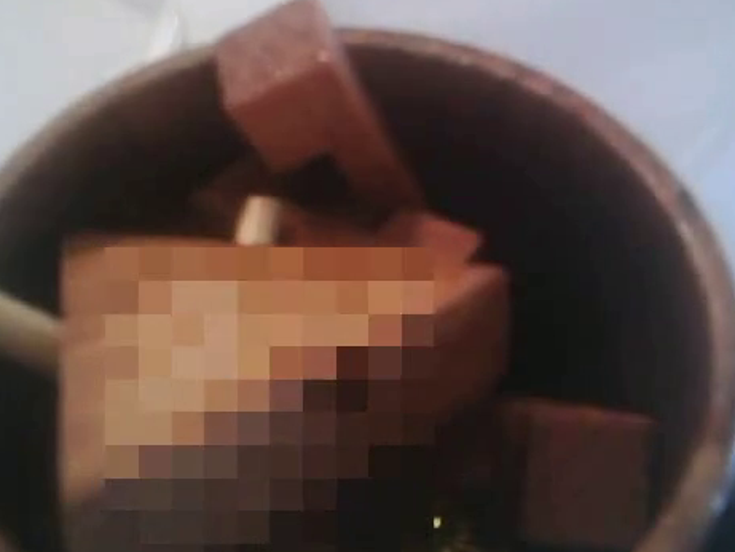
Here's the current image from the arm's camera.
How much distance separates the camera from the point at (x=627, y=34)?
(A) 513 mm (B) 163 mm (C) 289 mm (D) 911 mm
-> A
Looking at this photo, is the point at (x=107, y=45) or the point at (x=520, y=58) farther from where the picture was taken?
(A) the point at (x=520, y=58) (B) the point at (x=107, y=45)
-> A
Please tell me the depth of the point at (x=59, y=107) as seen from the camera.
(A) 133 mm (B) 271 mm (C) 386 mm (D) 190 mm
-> C
